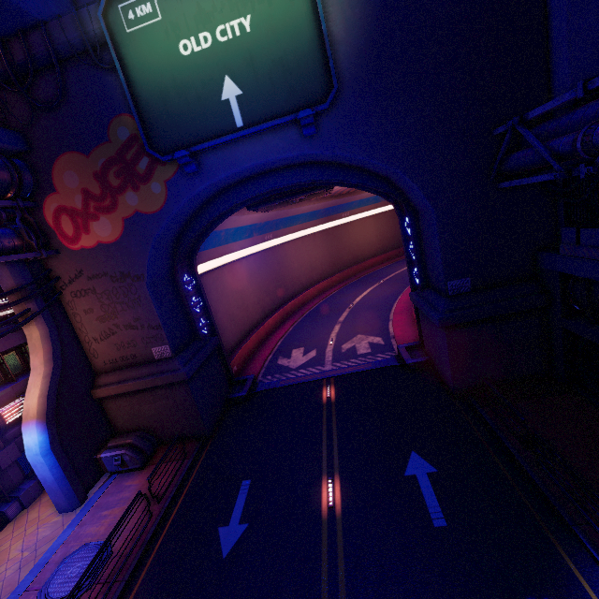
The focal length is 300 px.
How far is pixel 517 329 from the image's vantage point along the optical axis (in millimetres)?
12859

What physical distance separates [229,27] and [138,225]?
8353 millimetres

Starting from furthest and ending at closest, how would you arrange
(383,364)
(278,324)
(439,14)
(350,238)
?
(350,238) > (278,324) > (383,364) > (439,14)

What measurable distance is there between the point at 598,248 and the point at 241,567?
589 inches

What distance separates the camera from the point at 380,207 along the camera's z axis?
4684cm

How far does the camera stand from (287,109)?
11.2 meters

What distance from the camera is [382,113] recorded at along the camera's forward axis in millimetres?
11500

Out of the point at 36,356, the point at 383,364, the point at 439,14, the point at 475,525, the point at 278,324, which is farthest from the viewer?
the point at 278,324

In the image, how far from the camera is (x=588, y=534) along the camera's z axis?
754 cm

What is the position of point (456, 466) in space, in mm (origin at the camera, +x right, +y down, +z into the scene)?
(5500, 5861, 10508)

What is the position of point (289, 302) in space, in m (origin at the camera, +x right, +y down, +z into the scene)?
(-1.10, 0.37, 33.44)

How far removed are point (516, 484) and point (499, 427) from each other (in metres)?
2.36

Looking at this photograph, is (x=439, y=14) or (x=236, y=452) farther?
(x=236, y=452)

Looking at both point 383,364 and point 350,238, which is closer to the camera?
point 383,364

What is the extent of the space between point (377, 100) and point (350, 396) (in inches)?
536

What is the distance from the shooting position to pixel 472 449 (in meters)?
11.0

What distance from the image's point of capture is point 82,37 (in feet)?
37.2

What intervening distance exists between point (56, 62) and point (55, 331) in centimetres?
1097

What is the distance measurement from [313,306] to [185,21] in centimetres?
2663

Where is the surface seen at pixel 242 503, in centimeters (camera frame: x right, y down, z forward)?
(-215, 772, 1136)

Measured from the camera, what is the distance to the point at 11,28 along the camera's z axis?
36.5ft

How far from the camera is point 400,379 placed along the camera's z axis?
16.4 meters

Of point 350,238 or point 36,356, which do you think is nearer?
point 36,356
